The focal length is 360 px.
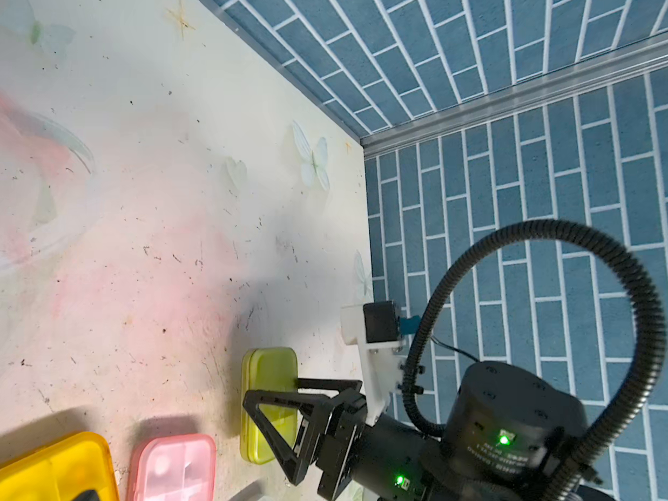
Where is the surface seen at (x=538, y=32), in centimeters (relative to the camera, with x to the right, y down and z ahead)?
(26.8, -27.2, 57.0)

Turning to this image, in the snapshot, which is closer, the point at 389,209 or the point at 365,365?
the point at 365,365

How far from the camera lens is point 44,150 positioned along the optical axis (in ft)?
0.707

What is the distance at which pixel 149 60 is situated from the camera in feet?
0.998

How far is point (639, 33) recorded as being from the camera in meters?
0.612

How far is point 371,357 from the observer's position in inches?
10.91

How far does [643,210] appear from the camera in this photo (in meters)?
0.626

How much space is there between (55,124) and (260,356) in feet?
0.750

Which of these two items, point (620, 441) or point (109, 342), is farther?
point (620, 441)

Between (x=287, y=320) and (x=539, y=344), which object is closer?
(x=287, y=320)

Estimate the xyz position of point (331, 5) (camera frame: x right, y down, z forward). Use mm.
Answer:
(-9, -266, 459)

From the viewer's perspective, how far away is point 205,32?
0.372 meters

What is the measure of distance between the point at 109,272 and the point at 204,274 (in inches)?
3.67

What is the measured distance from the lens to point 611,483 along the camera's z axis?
59.7cm

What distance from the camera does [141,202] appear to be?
0.275 metres

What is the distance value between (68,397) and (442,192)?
2.257 ft

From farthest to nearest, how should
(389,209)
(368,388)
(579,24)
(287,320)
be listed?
(389,209)
(579,24)
(287,320)
(368,388)

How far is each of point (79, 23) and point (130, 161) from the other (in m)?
0.092

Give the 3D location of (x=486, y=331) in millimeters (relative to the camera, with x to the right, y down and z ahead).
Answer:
(268, 142, 693)

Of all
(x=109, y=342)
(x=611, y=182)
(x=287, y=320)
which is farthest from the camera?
(x=611, y=182)

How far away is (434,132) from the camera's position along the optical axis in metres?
0.751

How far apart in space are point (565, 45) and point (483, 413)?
592mm

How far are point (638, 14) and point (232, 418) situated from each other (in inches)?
27.30
